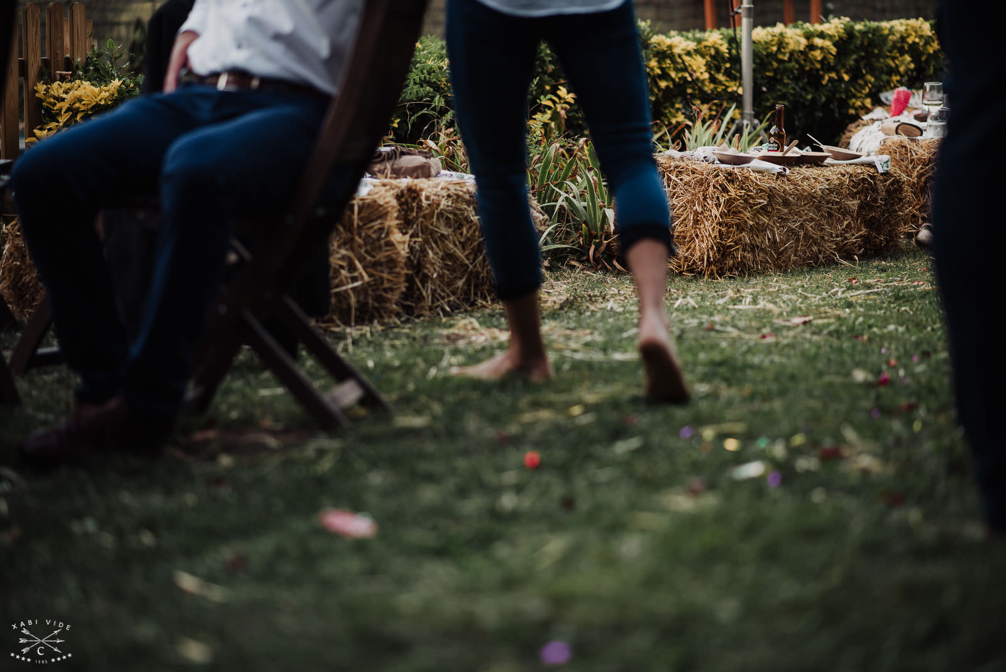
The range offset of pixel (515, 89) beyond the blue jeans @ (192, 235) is 0.40 m.
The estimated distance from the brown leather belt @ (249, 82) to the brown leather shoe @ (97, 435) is 0.75 m.
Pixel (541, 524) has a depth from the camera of 2.25 m.
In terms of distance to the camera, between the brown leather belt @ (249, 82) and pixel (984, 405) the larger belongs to the brown leather belt @ (249, 82).
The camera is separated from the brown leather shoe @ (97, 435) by 2.57 m.
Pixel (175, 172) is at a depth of 2.50 m.
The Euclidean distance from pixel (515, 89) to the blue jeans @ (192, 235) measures 0.77 m.
